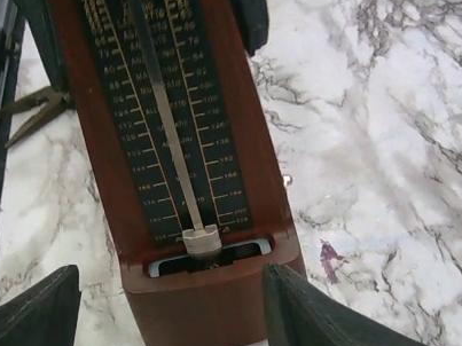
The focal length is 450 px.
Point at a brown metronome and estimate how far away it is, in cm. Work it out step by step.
Pixel: (180, 148)
Opposite edges: (90, 156), (262, 110)
Size in the image = sqrt((262 - 90)^2 + (156 - 110)^2) = 178 px
Actual size ≈ 5.9 cm
Distance = focal length * actual size / size in the image = 450 * 5.9 / 178 = 14.9 cm
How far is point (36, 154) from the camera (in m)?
0.337
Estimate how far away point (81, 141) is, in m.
0.337
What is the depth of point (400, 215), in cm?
26.8
